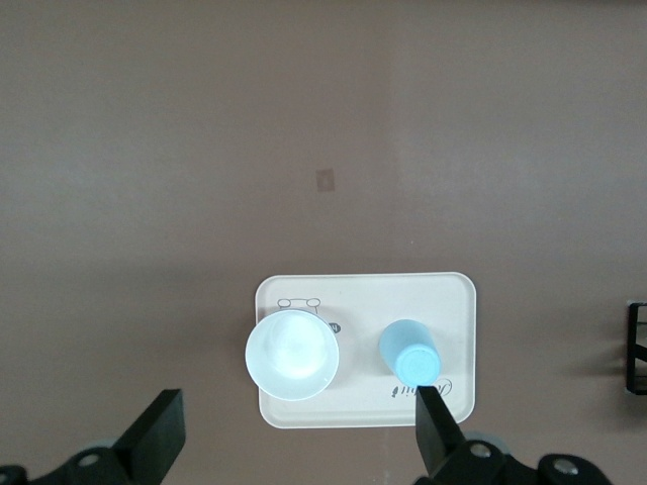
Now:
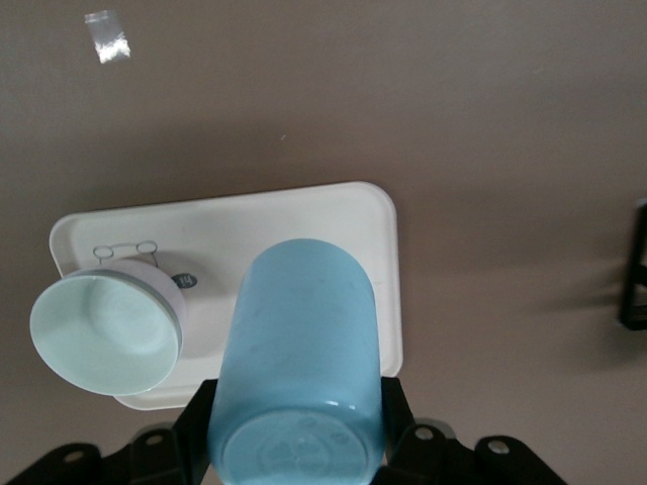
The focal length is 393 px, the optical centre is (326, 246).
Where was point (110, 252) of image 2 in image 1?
[288, 303]
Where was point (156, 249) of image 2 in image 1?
[319, 304]
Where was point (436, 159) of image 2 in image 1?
[500, 263]
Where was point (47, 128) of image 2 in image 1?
[275, 223]
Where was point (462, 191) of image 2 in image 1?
[516, 285]
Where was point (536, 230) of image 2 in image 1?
[563, 315]
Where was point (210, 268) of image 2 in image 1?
[351, 320]
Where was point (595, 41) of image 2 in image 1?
[589, 208]
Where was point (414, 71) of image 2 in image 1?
[490, 213]
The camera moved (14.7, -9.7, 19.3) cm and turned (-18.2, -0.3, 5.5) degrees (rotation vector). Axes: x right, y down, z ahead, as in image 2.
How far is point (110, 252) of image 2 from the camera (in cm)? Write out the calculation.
In image 1: (288, 303)
Lens distortion: small
Without the rotation = (288, 303) rotated by (18.2, 0.3, -5.5) degrees = (290, 181)
Shift in x = 290 - 110 = 180 px
Pixels from centre = 290 - 326 = -36 px
Depth = (focal length * move right - pixels from centre * move ahead) / shift = (393 * 14.7 - (-36) * 19.3) / 180 = (5777.1 - (-694.8)) / 180 = 6471.9 / 180 = 36.0 cm
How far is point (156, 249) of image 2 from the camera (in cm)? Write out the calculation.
In image 1: (319, 304)
Lens distortion: small
Without the rotation = (319, 304) rotated by (18.2, 0.3, -5.5) degrees = (321, 179)
Shift in x = 321 - 156 = 165 px
Pixels from centre = 321 - 326 = -5 px
Depth = (focal length * move right - pixels from centre * move ahead) / shift = (393 * 14.7 - (-5) * 19.3) / 165 = (5777.1 - (-96.5)) / 165 = 5873.6 / 165 = 35.6 cm
